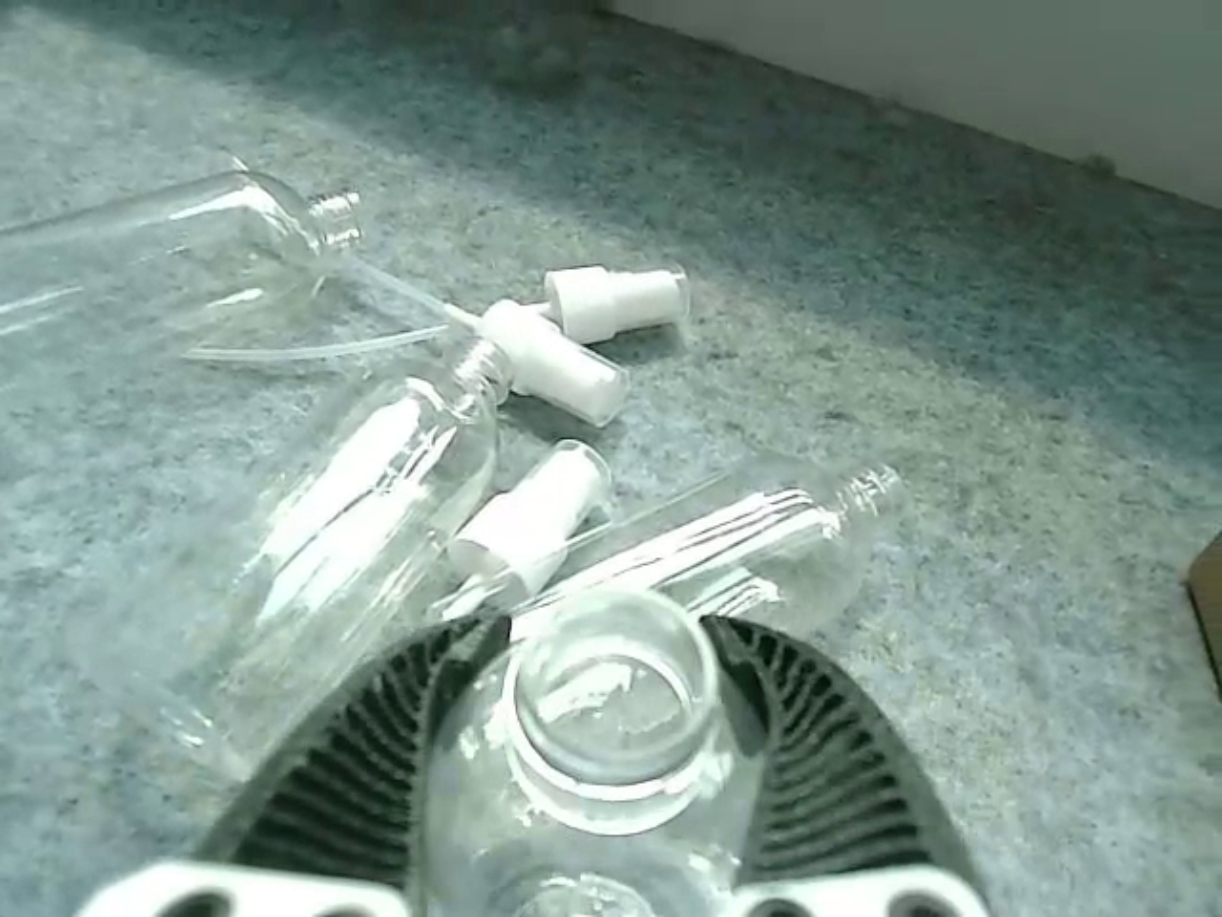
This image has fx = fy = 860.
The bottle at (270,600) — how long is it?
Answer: I'd put the bottle at (270,600) at 108 mm.
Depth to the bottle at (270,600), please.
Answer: Close to 197 mm.
